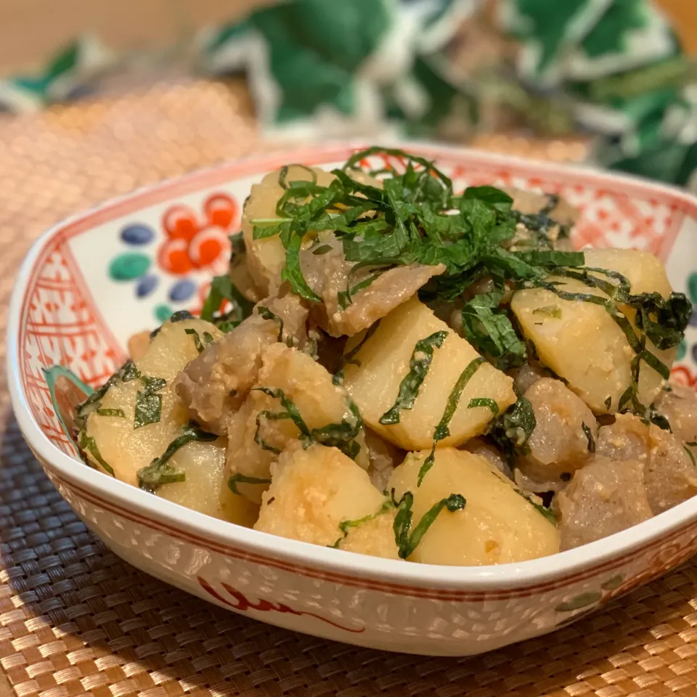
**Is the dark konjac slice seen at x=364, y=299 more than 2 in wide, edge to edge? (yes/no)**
No

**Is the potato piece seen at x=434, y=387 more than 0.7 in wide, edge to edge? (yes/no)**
Yes

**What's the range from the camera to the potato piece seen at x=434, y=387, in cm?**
Approx. 27.7 cm

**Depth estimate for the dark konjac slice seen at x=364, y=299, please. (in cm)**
Approx. 27.7 cm

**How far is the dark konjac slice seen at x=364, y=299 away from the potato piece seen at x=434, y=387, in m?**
Approx. 0.025 m

